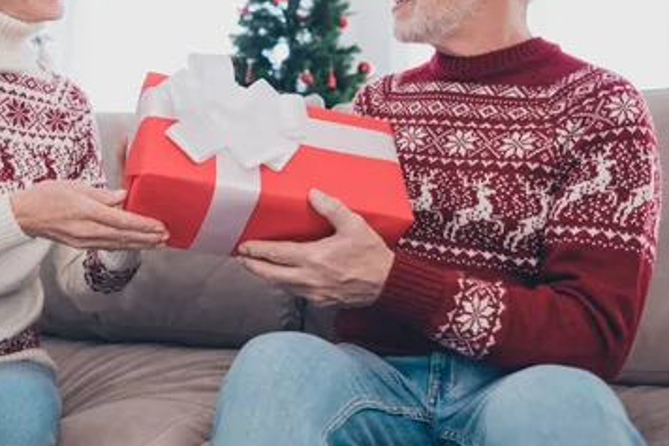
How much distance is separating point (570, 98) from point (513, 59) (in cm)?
12

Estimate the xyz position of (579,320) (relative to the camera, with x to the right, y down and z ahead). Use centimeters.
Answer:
(27, 11, 94)

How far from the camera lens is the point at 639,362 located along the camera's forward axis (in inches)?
52.7

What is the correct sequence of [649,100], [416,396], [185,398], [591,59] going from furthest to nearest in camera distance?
[591,59]
[649,100]
[185,398]
[416,396]

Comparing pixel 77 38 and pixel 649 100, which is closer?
pixel 649 100

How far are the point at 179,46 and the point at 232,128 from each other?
4.09 m

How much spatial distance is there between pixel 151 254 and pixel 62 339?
0.28 metres

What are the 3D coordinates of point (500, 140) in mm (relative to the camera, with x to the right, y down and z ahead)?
(223, -113, 1102)

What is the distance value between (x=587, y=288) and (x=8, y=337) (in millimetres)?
773

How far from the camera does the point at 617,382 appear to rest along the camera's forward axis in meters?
1.38

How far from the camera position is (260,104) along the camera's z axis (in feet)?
2.97

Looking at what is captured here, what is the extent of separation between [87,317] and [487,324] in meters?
0.88

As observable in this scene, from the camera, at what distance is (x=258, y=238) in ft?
3.06

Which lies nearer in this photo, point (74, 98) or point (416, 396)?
point (416, 396)

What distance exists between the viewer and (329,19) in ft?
11.7

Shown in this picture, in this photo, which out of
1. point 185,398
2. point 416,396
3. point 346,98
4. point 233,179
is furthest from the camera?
point 346,98

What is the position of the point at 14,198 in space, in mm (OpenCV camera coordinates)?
(-390, -29, 939)

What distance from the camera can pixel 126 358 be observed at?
1.41 m

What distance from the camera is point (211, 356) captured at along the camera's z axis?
1.44 metres

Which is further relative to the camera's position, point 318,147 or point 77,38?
point 77,38

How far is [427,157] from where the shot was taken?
113cm

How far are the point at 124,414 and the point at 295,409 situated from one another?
34 centimetres

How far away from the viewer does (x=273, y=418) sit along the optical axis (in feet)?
2.68
